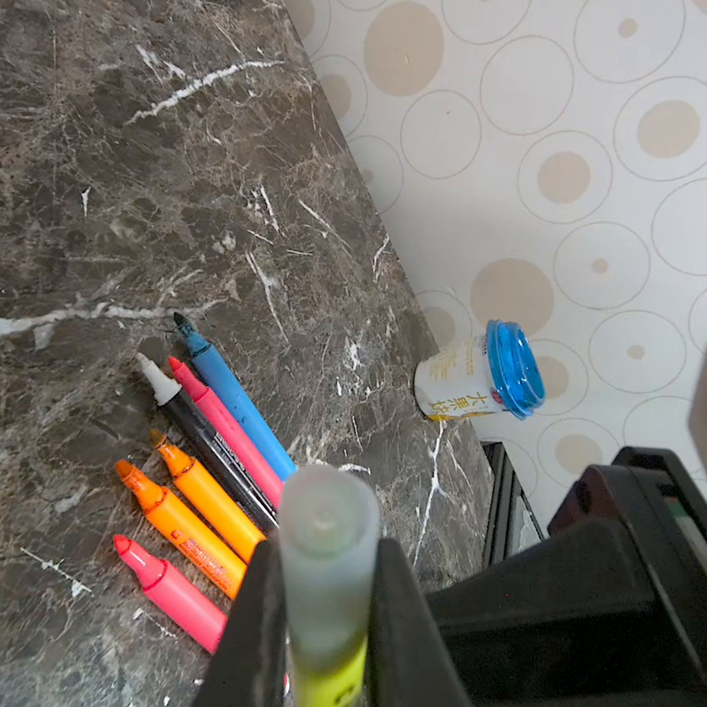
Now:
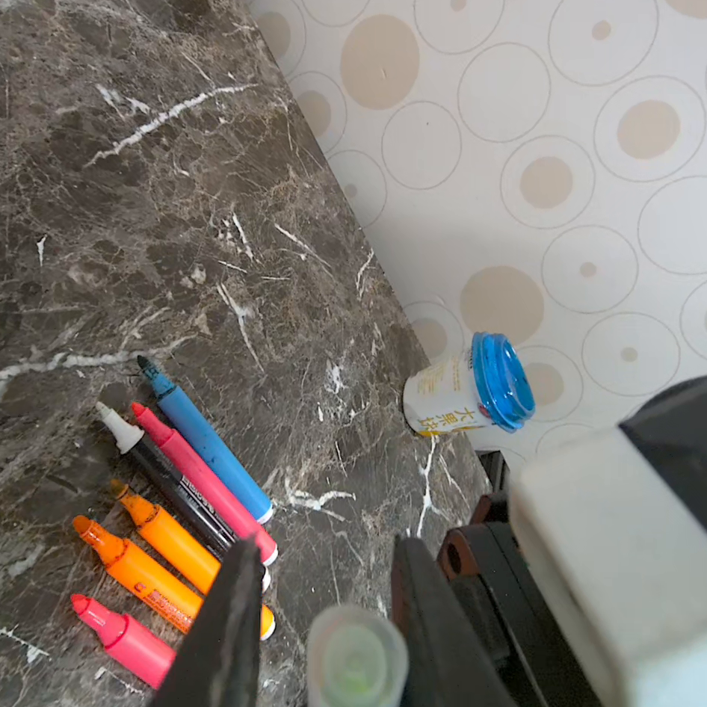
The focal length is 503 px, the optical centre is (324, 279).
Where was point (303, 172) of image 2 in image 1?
[326, 152]
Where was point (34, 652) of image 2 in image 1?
[77, 587]
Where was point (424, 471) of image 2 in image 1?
[432, 454]
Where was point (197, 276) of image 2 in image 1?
[228, 242]
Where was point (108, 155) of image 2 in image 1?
[147, 115]
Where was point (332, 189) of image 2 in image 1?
[351, 172]
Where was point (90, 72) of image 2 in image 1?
[130, 33]
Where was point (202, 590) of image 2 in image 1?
[233, 546]
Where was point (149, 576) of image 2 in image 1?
[185, 524]
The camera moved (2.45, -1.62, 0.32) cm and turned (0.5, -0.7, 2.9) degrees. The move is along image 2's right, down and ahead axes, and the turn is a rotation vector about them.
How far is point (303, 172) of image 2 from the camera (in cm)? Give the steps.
In image 1: (326, 152)
Lens distortion: small, but non-square pixels can throw off triangulation
Depth by eye ≈ 55.7 cm
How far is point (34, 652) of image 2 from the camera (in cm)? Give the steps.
In image 1: (77, 587)
Lens distortion: small, but non-square pixels can throw off triangulation
Depth by eye ≈ 20.0 cm
